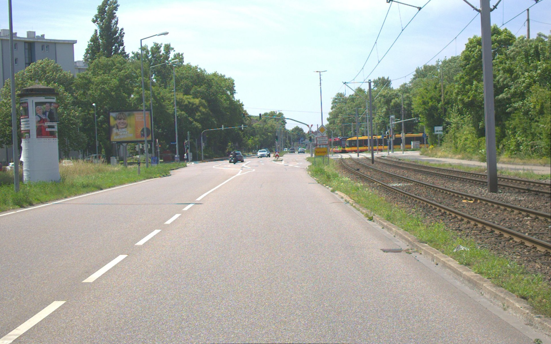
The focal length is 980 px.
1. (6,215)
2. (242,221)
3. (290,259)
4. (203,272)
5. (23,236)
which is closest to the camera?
(203,272)

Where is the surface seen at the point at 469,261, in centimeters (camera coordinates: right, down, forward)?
(247, 116, 1236)

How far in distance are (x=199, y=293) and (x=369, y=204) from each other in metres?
15.2

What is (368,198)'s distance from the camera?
1074 inches

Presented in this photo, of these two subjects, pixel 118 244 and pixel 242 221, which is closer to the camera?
pixel 118 244

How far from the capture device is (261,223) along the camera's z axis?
784 inches

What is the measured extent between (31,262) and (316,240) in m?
5.26

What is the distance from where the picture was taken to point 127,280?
37.6ft

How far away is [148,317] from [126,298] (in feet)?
3.92

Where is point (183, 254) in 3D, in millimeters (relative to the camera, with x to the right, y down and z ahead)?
(-1299, 1239, 14209)

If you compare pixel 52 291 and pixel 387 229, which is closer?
pixel 52 291

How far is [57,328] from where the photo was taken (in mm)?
8351

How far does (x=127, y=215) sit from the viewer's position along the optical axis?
22234 mm

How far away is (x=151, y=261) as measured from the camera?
44.0ft

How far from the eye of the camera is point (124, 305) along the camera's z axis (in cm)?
967

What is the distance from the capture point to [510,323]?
8.70m

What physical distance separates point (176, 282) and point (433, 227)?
24.5 ft

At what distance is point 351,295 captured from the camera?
1037cm

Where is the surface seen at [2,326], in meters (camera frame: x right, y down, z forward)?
(-2.34, 1.36, 8.47)

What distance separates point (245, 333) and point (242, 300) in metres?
1.72

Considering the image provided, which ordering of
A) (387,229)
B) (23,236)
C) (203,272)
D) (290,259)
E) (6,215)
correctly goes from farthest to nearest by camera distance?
(6,215)
(387,229)
(23,236)
(290,259)
(203,272)

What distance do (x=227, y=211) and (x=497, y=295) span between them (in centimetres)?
1387

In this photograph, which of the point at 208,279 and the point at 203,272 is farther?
the point at 203,272
